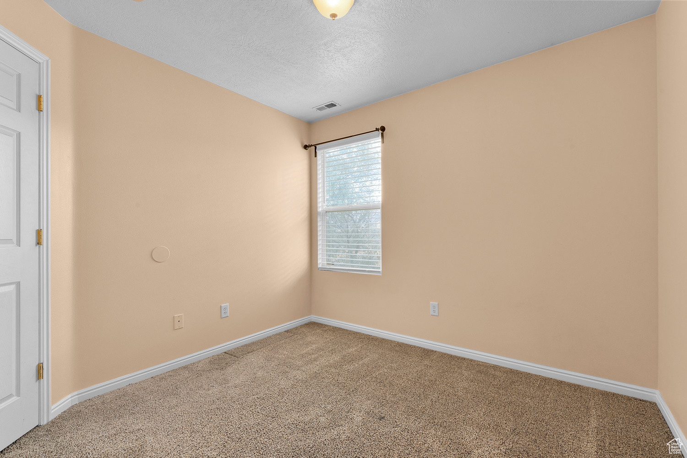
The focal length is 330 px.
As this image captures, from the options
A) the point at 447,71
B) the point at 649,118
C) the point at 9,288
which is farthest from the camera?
the point at 447,71

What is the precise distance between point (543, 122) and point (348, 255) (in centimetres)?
211

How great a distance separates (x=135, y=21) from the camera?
6.68 ft

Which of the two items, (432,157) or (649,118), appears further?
(432,157)

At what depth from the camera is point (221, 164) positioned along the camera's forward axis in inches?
114

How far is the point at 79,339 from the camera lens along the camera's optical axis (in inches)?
80.6

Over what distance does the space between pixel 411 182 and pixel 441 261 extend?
2.54 ft

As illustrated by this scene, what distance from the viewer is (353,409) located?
1924mm

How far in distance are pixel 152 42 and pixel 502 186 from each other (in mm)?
2754

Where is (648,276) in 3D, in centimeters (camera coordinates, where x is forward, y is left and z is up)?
(200, -188, -29)

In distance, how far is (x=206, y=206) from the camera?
9.14ft

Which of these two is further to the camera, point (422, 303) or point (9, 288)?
point (422, 303)

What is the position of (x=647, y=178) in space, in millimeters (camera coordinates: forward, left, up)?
(2010, -1877, 311)

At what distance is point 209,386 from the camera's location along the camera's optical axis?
223 cm

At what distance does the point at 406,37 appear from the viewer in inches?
87.0

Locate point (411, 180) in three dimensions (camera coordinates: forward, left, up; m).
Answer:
(3.05, -0.63, 0.46)

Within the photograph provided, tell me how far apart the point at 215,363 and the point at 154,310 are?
0.64 meters

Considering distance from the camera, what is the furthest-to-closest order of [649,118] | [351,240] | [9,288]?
[351,240]
[649,118]
[9,288]

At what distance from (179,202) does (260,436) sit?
1.81 meters

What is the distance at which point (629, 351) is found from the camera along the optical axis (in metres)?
2.06

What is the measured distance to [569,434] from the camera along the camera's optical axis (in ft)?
5.49

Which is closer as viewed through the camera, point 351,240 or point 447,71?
point 447,71

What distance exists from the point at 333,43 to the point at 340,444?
2.45m
